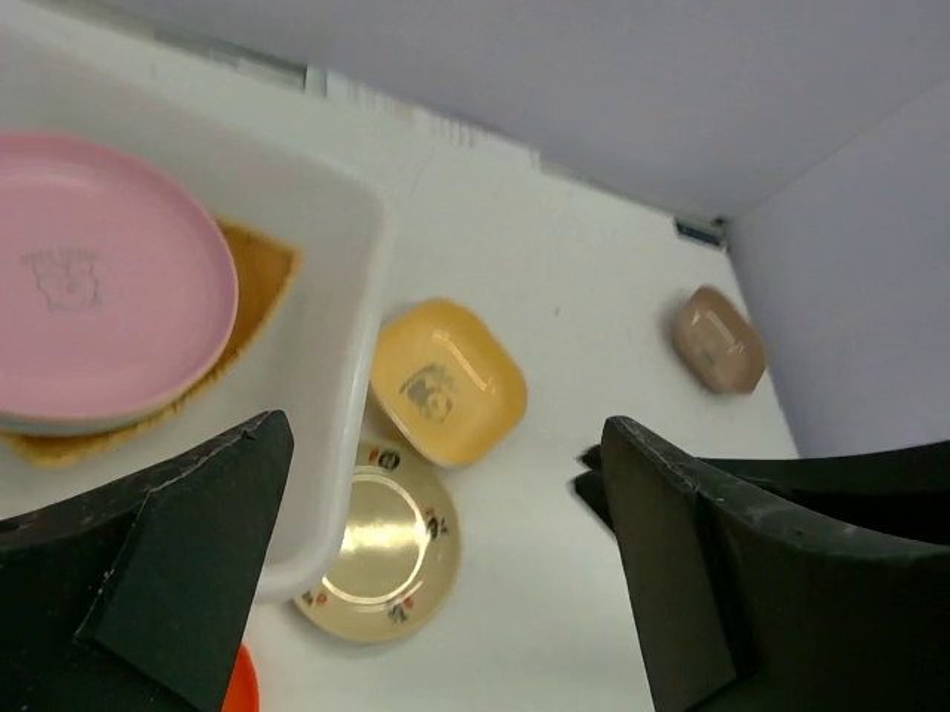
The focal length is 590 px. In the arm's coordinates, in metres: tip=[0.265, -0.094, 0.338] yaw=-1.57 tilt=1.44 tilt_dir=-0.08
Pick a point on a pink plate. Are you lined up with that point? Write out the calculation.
Pink plate: at (104, 289)
Where the gripper would land if it went straight down: (213, 593)
Offset right in the picture ≈ -0.116 m
Offset up in the picture ≈ 0.165 m
Picture right, in the arm's axes = (cos(yaw), sin(yaw)) = (cos(-1.57), sin(-1.57)) = (0.001, -1.000)
Picture up, in the arm's axes = (-sin(yaw), cos(yaw)) = (1.000, 0.001)
Move = offset right × picture right + offset up × picture up = -0.116 × (0.001, -1.000) + 0.165 × (1.000, 0.001) = (0.165, 0.116) m
Goal = tip + move = (0.265, -0.094) + (0.165, 0.116) = (0.430, 0.022) m
Length of the move = √(0.165² + 0.116²) = 0.202 m
Lined up (within 0.02 m)? 0.202 ≥ 0.02, so no
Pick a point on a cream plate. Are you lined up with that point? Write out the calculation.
Cream plate: at (379, 542)
Where the gripper would land if it went straight down: (213, 593)
Offset right in the picture ≈ 0.114 m
Offset up in the picture ≈ 0.048 m
Picture right, in the arm's axes = (cos(yaw), sin(yaw)) = (cos(-1.57), sin(-1.57)) = (0.001, -1.000)
Picture up, in the arm's axes = (-sin(yaw), cos(yaw)) = (1.000, 0.001)
Move = offset right × picture right + offset up × picture up = 0.114 × (0.001, -1.000) + 0.048 × (1.000, 0.001) = (0.048, -0.114) m
Goal = tip + move = (0.265, -0.094) + (0.048, -0.114) = (0.313, -0.208) m
Length of the move = √(0.048² + (-0.114)²) = 0.124 m
Lined up (within 0.02 m)? 0.124 ≥ 0.02, so no
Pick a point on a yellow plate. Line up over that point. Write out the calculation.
Yellow plate: at (447, 378)
Where the gripper would land if it went straight down: (213, 593)
Offset right in the picture ≈ 0.168 m
Offset up in the picture ≈ 0.208 m
Picture right, in the arm's axes = (cos(yaw), sin(yaw)) = (cos(-1.57), sin(-1.57)) = (0.001, -1.000)
Picture up, in the arm's axes = (-sin(yaw), cos(yaw)) = (1.000, 0.001)
Move = offset right × picture right + offset up × picture up = 0.168 × (0.001, -1.000) + 0.208 × (1.000, 0.001) = (0.208, -0.168) m
Goal = tip + move = (0.265, -0.094) + (0.208, -0.168) = (0.473, -0.262) m
Length of the move = √(0.208² + (-0.168)²) = 0.267 m
Lined up before moving (within 0.02 m)? 0.267 ≥ 0.02, so no
